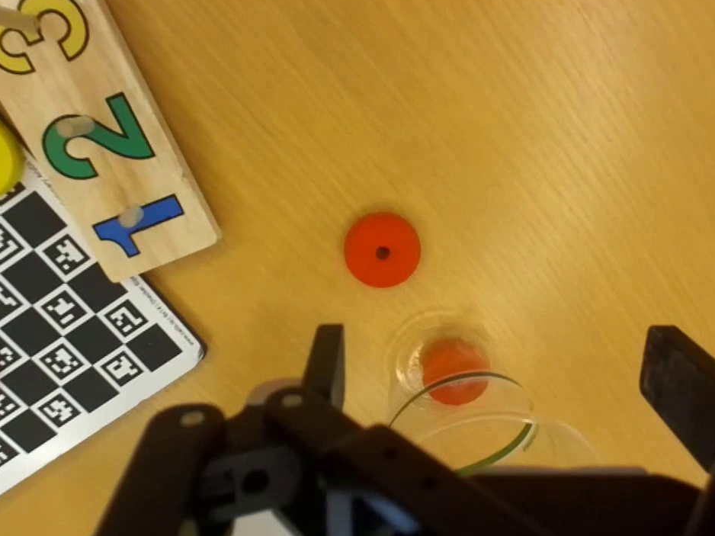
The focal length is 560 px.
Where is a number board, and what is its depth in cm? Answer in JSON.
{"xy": [68, 84], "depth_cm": 22.6}
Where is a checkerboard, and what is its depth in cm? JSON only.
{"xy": [33, 333], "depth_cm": 27.0}
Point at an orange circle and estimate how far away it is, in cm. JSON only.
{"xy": [452, 359], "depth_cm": 28.9}
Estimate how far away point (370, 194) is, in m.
0.27
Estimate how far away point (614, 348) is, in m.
0.30
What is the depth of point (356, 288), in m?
0.28
